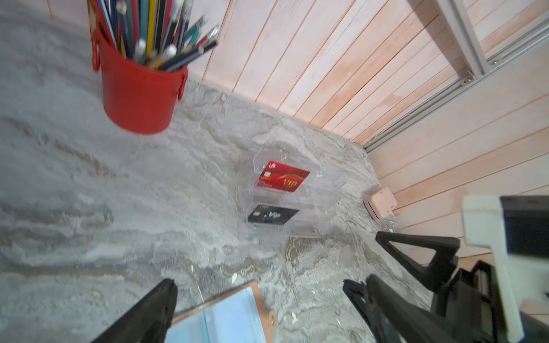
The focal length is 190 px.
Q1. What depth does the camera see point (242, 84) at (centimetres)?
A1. The range from the camera to point (242, 84) is 48.7 centimetres.

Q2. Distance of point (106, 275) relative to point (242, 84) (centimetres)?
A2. The actual distance between point (242, 84) and point (106, 275) is close to 43.7 centimetres.

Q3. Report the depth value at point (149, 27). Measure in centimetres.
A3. Point (149, 27) is at a depth of 21.5 centimetres.

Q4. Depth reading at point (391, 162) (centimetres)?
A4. From the lens, point (391, 162) is about 74.6 centimetres away.

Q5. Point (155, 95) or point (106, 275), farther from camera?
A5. Between point (155, 95) and point (106, 275), the more distant from the lens is point (155, 95).

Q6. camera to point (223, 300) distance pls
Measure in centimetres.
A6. The photo places point (223, 300) at a depth of 25.3 centimetres.

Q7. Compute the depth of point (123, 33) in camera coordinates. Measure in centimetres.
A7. Judging by eye, point (123, 33) is 19.5 centimetres from the camera.

